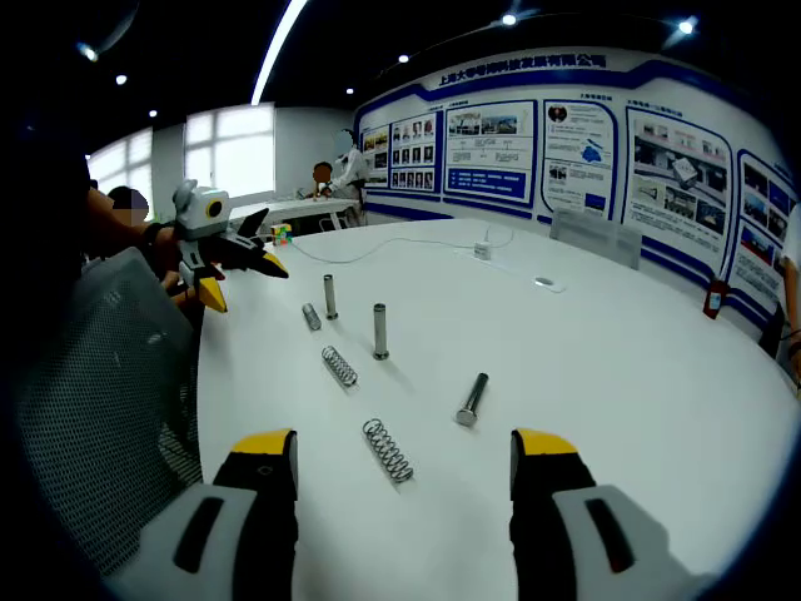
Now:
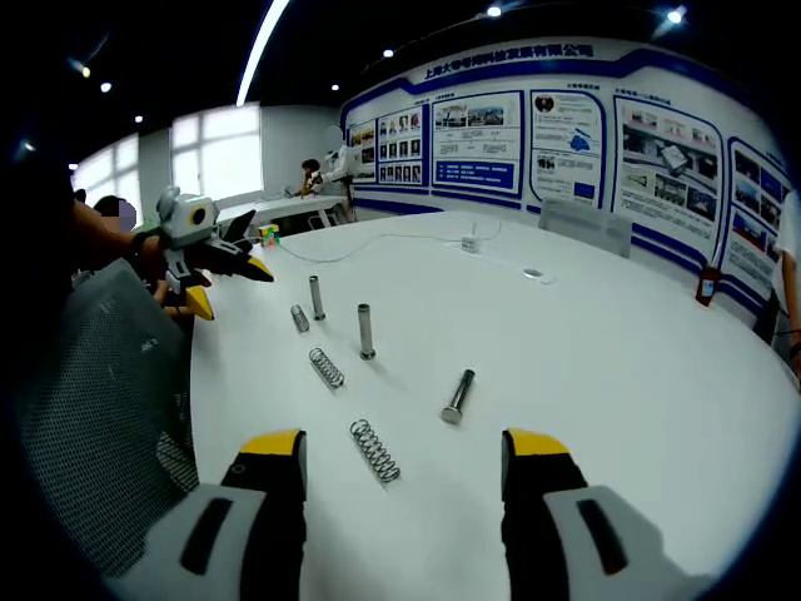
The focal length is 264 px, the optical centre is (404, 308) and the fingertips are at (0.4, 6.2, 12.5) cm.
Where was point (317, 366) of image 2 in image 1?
[329, 364]
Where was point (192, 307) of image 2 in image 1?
[204, 299]
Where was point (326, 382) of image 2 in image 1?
[338, 381]
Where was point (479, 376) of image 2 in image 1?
[491, 379]
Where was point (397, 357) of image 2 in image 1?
[410, 358]
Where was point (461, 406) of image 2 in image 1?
[475, 408]
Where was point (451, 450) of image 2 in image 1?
[463, 452]
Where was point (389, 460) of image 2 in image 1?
[402, 460]
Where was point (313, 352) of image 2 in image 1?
[326, 350]
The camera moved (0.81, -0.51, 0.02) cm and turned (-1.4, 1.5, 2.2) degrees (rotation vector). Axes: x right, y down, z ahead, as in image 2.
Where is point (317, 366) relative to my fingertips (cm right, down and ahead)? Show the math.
Same point in image 1: (329, 364)
Lens distortion: small
Without the rotation = (329, 364) rotated by (1.4, -1.5, -2.2) degrees = (324, 361)
Disparity in x = 324 - 317 = 7 px, too small to triangulate
Depth ~ 24.9 cm
Right of the camera ~ -8.7 cm
Down from the camera ~ 5.7 cm
Offset = (right, down, depth) - fingertips = (-8.7, 5.7, 24.9) - (0.4, 6.2, 12.5) = (-9.1, -0.5, 12.4) cm
If I closed now, would that point be between the fingertips? no
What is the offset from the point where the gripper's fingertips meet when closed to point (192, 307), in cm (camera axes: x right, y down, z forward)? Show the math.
Same point in image 1: (204, 299)
Lens distortion: too large to triangulate
Depth ~ 21.7 cm
Right of the camera ~ -23.0 cm
Down from the camera ~ -0.2 cm
Offset = (right, down, depth) - fingertips = (-23.0, -0.2, 21.7) - (0.4, 6.2, 12.5) = (-23.4, -6.4, 9.2) cm
If I closed now, would that point be between the fingertips? no
